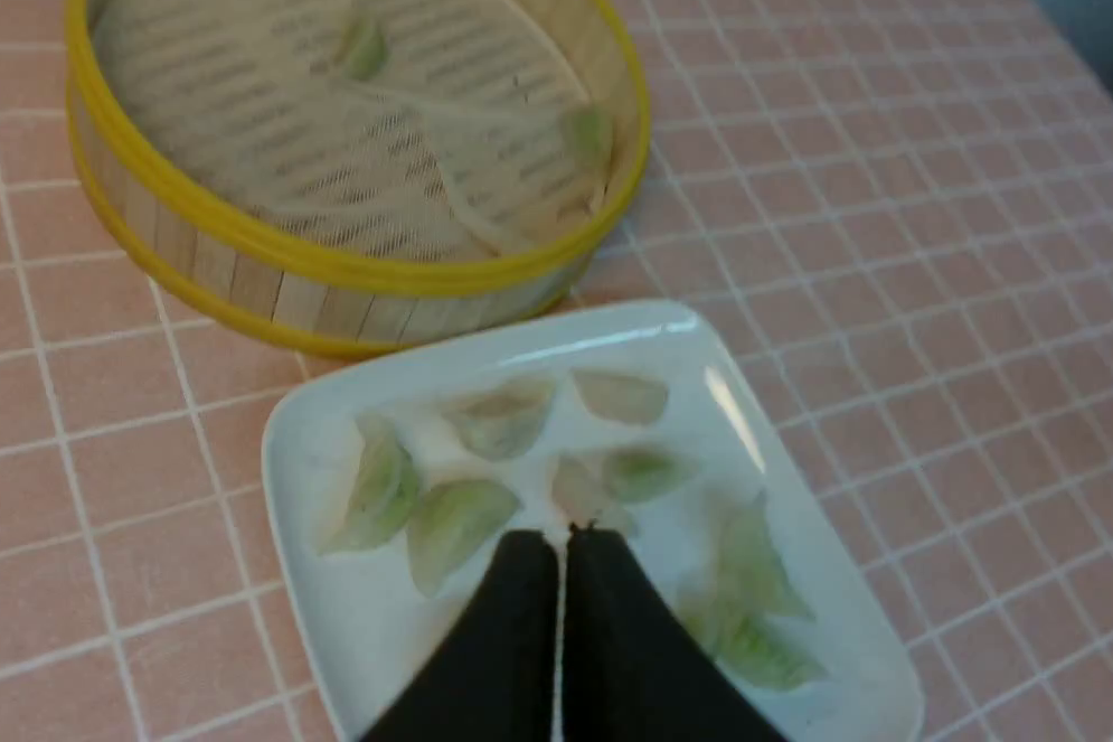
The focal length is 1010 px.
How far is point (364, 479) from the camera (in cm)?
40.3
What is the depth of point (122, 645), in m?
0.35
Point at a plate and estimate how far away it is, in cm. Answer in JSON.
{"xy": [303, 461], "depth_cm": 39.2}
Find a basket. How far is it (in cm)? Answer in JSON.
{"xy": [337, 271], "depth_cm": 39.0}
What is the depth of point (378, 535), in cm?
38.7
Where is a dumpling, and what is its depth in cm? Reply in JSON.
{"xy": [454, 517], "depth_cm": 40.5}
